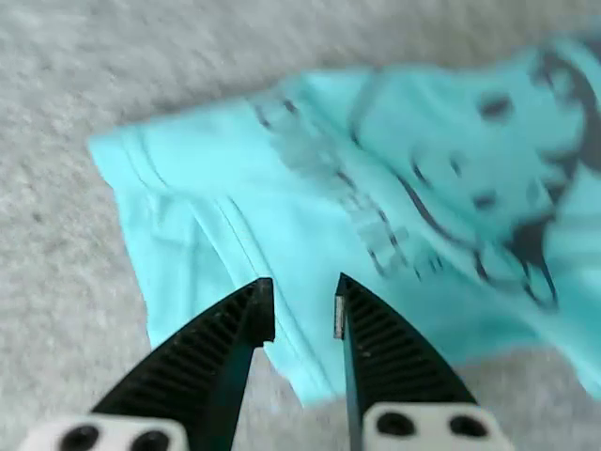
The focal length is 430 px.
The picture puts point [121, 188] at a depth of 171 mm.
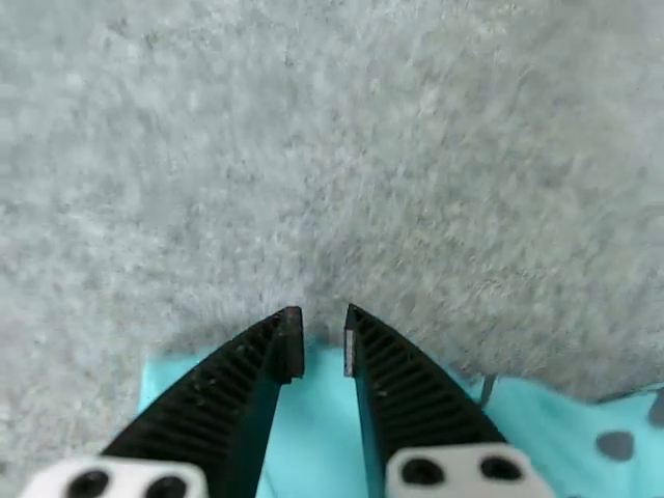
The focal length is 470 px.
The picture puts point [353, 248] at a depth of 143 mm.
